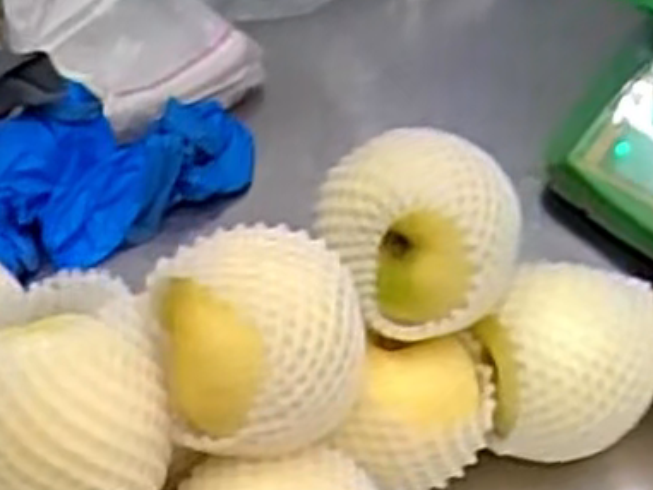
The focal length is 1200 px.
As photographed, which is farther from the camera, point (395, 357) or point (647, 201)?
point (647, 201)

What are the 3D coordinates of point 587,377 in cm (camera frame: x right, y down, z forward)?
(11.3, 5.8, 54.0)

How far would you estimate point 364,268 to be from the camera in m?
0.518

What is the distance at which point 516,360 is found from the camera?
0.535 meters

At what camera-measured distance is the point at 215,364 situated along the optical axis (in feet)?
1.484

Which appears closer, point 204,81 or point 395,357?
point 395,357

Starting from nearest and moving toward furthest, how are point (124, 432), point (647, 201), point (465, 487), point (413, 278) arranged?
point (124, 432), point (413, 278), point (465, 487), point (647, 201)

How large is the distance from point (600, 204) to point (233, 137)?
8.72 inches

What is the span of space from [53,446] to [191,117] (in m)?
0.335

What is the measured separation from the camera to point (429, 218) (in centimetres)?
50.2

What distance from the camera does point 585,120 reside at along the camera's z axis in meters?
0.709

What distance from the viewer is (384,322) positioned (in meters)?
0.527

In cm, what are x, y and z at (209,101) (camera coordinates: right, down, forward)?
(-7.3, -9.0, 74.8)

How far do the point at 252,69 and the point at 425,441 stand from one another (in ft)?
1.043

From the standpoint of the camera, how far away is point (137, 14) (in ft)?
2.493

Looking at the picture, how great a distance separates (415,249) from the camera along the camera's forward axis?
51.4 centimetres

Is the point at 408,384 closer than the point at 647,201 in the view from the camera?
Yes

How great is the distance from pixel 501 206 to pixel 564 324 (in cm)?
6.8

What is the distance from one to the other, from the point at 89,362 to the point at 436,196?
0.158m

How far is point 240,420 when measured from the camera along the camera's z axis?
0.461m

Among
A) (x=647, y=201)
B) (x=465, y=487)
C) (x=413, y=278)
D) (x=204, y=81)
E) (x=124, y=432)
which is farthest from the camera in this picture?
(x=204, y=81)

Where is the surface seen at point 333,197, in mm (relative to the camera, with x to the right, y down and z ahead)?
(3, -21, 528)

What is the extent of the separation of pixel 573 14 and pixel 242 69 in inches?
8.46
